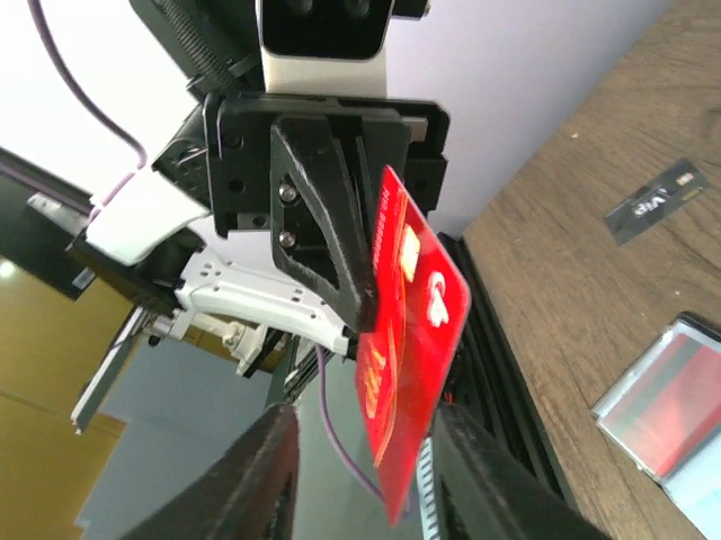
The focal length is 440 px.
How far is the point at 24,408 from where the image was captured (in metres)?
2.907

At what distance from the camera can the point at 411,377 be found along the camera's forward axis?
4.03 inches

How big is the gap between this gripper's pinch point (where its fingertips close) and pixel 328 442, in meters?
0.690

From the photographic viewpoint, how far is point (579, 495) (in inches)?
12.94

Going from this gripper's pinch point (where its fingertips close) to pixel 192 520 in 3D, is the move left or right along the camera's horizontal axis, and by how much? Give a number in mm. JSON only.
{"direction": "left", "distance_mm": 22}

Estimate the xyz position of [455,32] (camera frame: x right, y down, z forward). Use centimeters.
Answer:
(13.5, -33.1, 60.7)

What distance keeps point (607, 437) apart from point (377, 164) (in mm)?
305

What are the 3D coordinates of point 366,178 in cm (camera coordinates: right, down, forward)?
(0.3, -3.1, 14.8)

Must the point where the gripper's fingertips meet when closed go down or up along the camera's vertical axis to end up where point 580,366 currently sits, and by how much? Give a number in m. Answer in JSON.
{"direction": "down", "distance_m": 0.051}

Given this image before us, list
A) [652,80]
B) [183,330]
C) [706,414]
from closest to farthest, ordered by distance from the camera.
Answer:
[706,414]
[652,80]
[183,330]

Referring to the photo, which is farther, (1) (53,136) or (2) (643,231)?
(1) (53,136)

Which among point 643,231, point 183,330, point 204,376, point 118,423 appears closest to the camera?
point 643,231

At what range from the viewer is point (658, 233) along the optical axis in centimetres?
38.4

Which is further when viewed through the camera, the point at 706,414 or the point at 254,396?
the point at 254,396

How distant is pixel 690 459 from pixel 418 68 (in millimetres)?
560

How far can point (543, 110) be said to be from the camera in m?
0.660

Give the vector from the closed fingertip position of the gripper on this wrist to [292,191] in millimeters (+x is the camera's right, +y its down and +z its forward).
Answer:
(-26, -64, 69)

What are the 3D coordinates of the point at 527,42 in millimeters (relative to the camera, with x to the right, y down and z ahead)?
(238, -320, 611)

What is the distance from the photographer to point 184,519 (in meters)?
0.053

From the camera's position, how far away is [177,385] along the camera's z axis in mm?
3472

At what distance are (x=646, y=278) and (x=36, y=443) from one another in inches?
142.31

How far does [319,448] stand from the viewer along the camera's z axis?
0.752 meters

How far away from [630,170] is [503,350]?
9.04 inches

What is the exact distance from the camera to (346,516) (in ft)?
1.899

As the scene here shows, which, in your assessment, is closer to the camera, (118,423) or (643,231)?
(643,231)

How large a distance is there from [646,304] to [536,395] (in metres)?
0.125

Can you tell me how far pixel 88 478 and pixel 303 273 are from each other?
11.584 ft
